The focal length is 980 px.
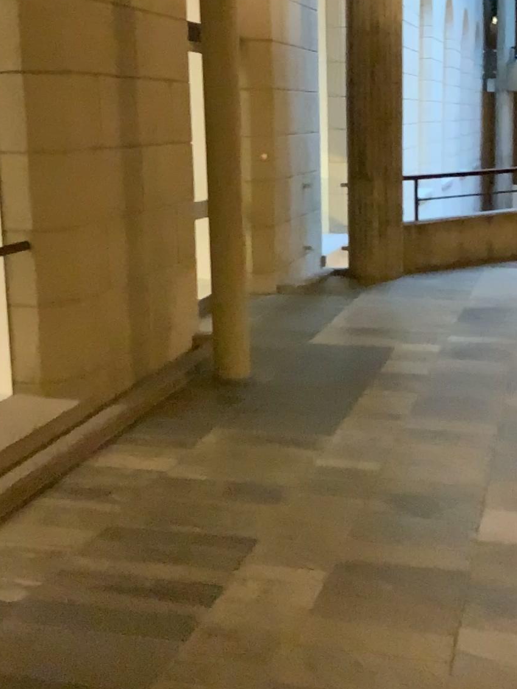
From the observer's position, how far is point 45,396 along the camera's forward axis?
5089mm

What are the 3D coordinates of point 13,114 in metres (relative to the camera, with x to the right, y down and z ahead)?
(-1.21, -1.14, 4.80)

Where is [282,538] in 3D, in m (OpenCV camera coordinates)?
(0.09, 0.69, 3.58)

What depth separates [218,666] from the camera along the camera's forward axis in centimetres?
279

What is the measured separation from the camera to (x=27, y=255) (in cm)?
499

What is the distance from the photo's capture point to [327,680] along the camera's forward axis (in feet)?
8.85

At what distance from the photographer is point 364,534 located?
142 inches

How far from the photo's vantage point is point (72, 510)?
12.8 feet

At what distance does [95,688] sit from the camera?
8.89ft

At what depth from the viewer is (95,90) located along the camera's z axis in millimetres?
4888

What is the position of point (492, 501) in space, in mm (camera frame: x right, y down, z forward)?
(913, 612, 3823)

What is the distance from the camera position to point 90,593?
323 centimetres
